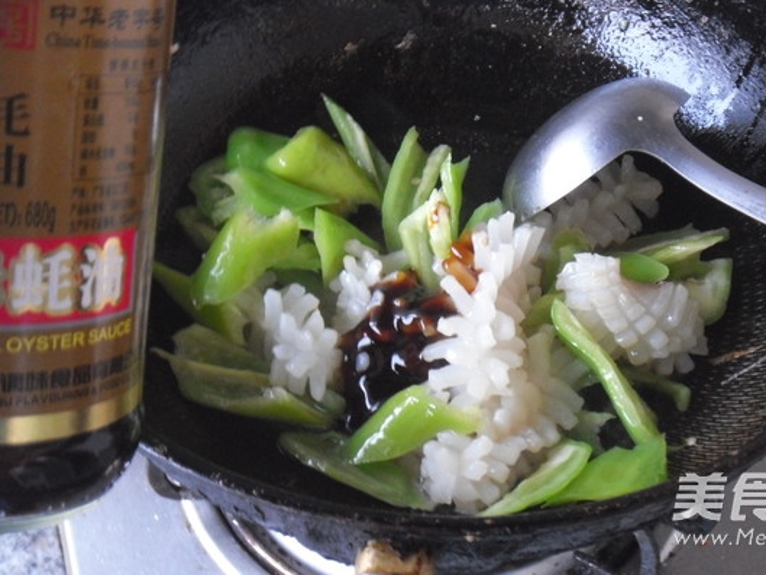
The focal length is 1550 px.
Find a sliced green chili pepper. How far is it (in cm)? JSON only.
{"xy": [241, 381], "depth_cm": 56.3}
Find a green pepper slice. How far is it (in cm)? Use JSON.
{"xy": [351, 474], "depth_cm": 53.9}
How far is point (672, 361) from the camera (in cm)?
58.8
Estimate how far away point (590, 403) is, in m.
0.581
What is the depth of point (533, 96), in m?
0.668
